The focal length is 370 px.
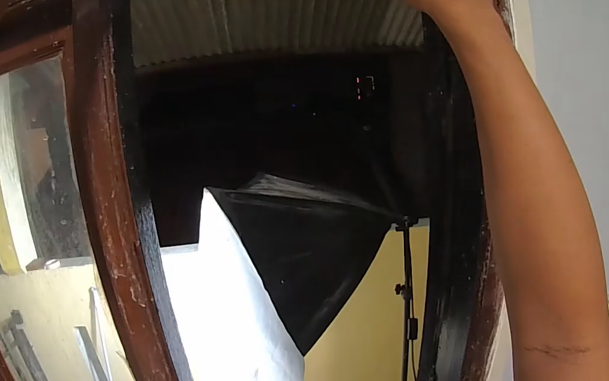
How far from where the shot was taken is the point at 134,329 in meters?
0.36

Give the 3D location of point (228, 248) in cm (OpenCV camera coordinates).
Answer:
(-14.0, 10.5, 66.3)

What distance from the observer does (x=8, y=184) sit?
1.60 m

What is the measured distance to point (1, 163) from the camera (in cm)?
167.7

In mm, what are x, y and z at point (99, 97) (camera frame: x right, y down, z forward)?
(-194, -95, 308)

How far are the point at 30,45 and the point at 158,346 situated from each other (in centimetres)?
41.4

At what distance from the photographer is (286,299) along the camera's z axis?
2.431 ft

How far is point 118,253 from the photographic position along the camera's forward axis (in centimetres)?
34.2

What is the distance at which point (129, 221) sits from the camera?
0.34 meters

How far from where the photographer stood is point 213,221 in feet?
2.19

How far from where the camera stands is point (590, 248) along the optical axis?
0.20m

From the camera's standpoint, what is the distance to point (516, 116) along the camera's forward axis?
22.6 centimetres

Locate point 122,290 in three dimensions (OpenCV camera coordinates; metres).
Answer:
(-0.196, 0.103, 0.352)

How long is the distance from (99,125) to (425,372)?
0.62 metres
